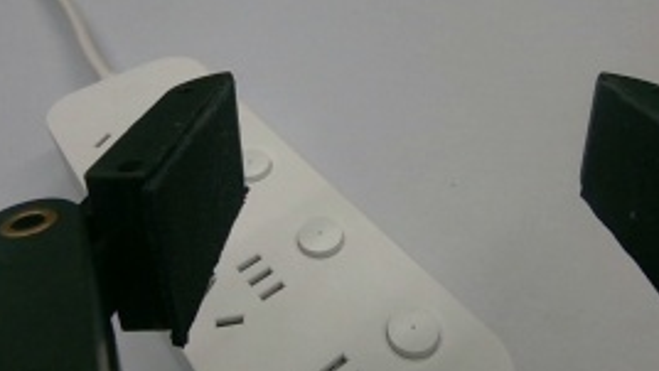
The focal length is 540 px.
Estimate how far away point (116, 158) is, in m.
0.075
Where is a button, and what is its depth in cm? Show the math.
Location: (414, 328)
Endpoints: (387, 334), (438, 334)
Span in the image = 438 - 387 = 51 px
Physical span ≈ 1.4 cm
Distance from the camera = focal length · physical span / span in the image = 540 · 1.4 / 51 = 14.8 cm
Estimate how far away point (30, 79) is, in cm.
28.5
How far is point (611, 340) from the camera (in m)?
0.177
